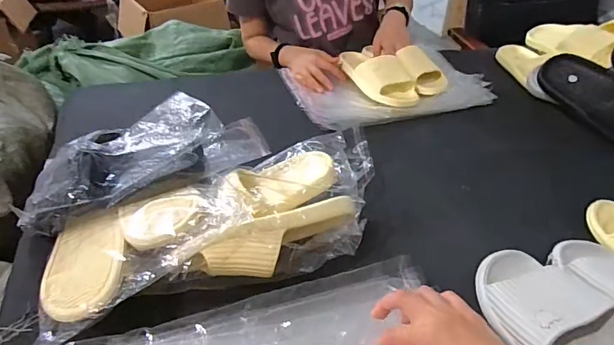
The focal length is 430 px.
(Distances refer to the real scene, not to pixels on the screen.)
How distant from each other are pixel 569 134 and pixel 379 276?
533 mm

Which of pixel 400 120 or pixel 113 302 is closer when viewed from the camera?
pixel 113 302

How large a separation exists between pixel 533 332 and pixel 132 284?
1.420 ft

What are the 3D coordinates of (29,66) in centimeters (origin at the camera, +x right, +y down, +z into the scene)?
(-73.6, -28.2, 108.8)

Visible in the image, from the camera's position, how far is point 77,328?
431 millimetres

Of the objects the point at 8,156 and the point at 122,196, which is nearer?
the point at 122,196

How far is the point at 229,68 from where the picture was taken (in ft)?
4.08

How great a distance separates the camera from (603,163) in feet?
2.49

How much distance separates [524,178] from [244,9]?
0.80 meters

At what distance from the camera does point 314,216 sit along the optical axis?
0.54 meters

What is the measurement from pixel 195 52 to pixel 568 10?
128.5 centimetres

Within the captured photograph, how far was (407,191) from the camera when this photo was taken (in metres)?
0.73

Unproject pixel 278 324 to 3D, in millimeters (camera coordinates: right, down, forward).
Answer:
(-31, 163, 458)

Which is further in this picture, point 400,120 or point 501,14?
point 501,14

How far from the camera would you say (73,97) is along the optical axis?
100.4cm

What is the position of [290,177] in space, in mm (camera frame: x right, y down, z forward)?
(-26, 7, 615)

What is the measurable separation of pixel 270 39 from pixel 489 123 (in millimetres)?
627

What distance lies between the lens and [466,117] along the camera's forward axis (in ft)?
2.88

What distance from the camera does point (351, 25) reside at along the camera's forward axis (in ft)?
3.69

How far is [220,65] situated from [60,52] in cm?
41.7

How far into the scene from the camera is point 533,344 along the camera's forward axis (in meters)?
0.47

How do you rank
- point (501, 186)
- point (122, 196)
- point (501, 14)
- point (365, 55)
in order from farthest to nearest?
1. point (501, 14)
2. point (365, 55)
3. point (501, 186)
4. point (122, 196)

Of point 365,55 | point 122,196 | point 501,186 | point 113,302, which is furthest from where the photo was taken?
point 365,55
